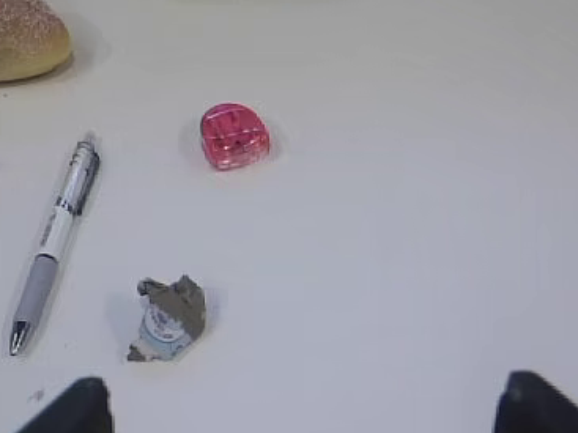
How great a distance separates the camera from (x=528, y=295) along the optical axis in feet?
1.283

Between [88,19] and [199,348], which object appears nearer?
[199,348]

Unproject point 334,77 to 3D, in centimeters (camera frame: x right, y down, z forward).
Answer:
(3.0, -9.0, 50.3)

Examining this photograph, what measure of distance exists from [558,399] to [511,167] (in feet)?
1.173

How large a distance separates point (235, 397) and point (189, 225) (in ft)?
0.352

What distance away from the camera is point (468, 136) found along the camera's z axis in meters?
0.464

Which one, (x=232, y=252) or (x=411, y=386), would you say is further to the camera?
(x=232, y=252)

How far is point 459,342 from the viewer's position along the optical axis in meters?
0.374

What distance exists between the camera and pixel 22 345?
377 millimetres

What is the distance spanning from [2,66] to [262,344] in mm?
247

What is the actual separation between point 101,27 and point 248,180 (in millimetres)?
178

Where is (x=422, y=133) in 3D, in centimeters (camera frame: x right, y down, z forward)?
(8.1, -5.1, 46.7)

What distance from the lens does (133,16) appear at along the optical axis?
547 mm

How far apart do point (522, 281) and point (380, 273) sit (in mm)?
73

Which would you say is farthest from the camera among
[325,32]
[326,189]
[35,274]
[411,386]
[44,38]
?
[325,32]

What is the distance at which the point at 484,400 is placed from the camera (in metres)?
0.355

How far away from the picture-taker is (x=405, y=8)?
0.547 metres

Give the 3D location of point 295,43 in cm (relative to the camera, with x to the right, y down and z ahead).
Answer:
(0.4, -11.7, 52.6)

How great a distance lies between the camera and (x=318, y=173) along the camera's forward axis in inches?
17.63

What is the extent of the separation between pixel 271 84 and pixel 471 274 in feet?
0.610

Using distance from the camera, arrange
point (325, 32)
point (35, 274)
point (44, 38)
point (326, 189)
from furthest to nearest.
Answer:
point (325, 32) → point (44, 38) → point (326, 189) → point (35, 274)

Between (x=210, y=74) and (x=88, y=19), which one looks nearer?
(x=210, y=74)

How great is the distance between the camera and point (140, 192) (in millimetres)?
443
